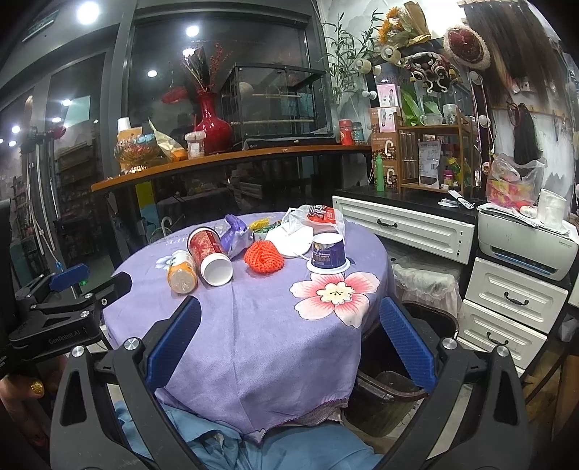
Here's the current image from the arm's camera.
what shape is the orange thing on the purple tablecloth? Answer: it's roundish, like a bumpy ball.
Compute the norm of the vector from the bottle at (x=182, y=272) to the spot at (x=165, y=122). Answer: About 1500mm apart.
depth of the spot at (x=302, y=140) relative to the spot at (x=114, y=330), how much more Answer: It's 861mm deeper.
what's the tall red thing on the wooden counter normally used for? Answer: holding flowers or decorative stems
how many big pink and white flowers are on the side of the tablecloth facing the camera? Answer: just one
